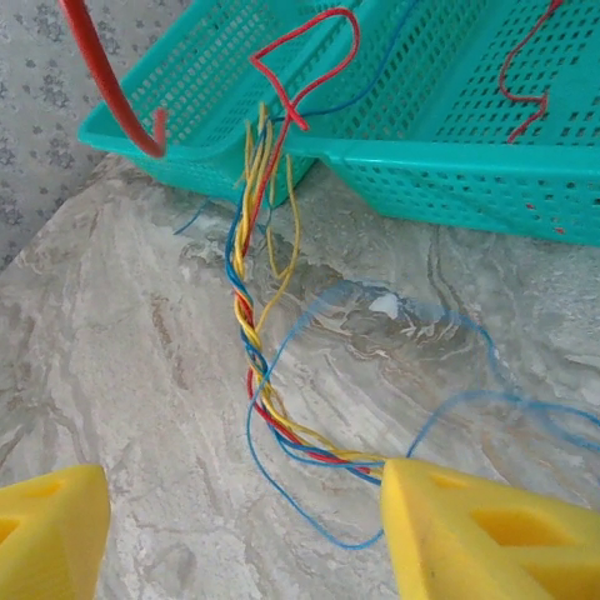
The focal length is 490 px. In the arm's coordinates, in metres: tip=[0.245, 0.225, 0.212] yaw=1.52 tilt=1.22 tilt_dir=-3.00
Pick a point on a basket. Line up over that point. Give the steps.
Basket: at (421, 150)
Going straight down, the gripper lands: below the picture
Gap right in the picture ≈ 0.065 m
Gap up in the picture ≈ 0.187 m
Picture right, in the arm's axes = (cos(yaw), sin(yaw)) = (cos(1.52), sin(1.52)) = (0.051, 0.999)
Picture up, in the arm's axes = (-sin(yaw), cos(yaw)) = (-0.999, 0.051)
Move = gap right × picture right + gap up × picture up = 0.065 × (0.051, 0.999) + 0.187 × (-0.999, 0.051) = (-0.183, 0.074) m
New position = tip + move = (0.245, 0.225) + (-0.183, 0.074) = (0.062, 0.299) m
Length of the move = √((-0.183)² + 0.074²) = 0.197 m
Already lined up (within 0.02 m)? 0.197 ≥ 0.02, so no
